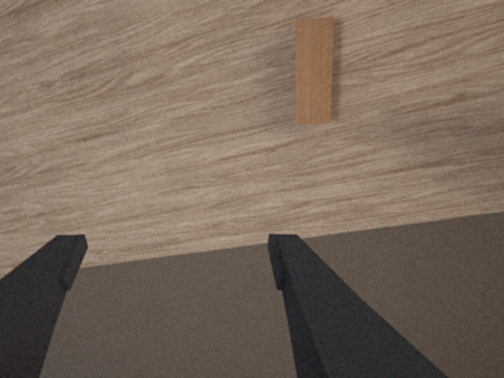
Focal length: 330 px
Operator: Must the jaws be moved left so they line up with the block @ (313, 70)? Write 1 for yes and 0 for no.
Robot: 0
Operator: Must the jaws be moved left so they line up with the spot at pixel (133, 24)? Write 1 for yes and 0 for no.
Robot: 1
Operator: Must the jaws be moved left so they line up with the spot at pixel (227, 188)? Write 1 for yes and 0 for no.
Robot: 0
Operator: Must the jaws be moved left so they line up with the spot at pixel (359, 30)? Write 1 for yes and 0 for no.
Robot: 0
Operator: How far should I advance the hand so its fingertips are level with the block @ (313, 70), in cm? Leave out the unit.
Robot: 26.6
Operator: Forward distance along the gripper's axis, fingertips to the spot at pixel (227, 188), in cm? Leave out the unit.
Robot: 27.2
